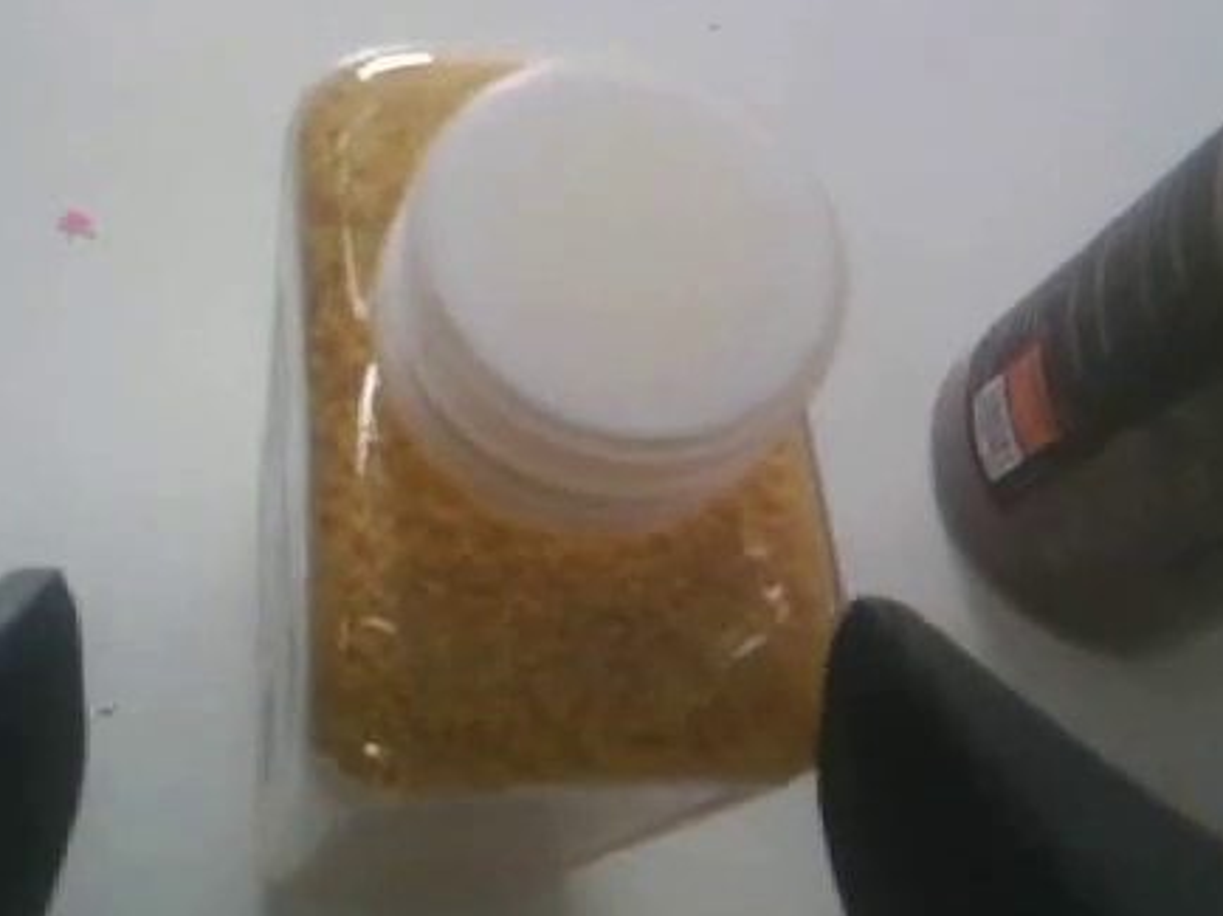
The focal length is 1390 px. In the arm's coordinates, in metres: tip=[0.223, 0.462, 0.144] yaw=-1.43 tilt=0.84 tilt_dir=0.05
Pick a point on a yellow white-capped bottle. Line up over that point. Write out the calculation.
Yellow white-capped bottle: at (548, 567)
Where the gripper would land: (461, 708)
Error right in the image ≈ 0.008 m
Error up in the image ≈ 0.013 m
Image right, in the arm's axes = (cos(yaw), sin(yaw)) = (cos(-1.43), sin(-1.43)) = (0.140, -0.990)
Image up, in the arm's axes = (-sin(yaw), cos(yaw)) = (0.990, 0.140)
Move = error right × image right + error up × image up = 0.008 × (0.140, -0.990) + 0.013 × (0.990, 0.140) = (0.014, -0.006) m
Target = tip + move = (0.223, 0.462) + (0.014, -0.006) = (0.237, 0.456) m
Length of the move = √(0.014² + (-0.006)²) = 0.015 m
Lined up to begin with (within 0.02 m)? 0.015 < 0.02, so yes
